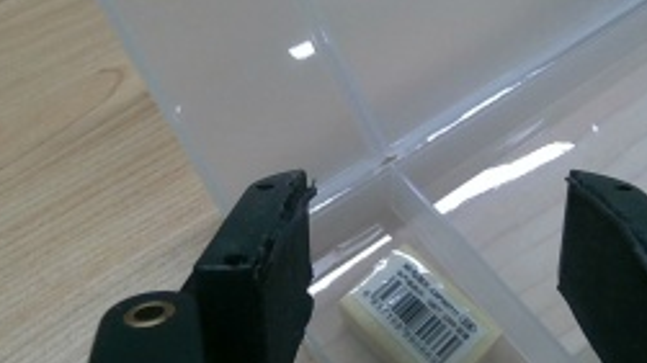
### Longest visible extent of the small barcode label? Tell me briefly.
Around 0.028 m, longest side.

### Do you know how wide the small barcode label is? Tell me briefly.
My estimate is 0.015 m.

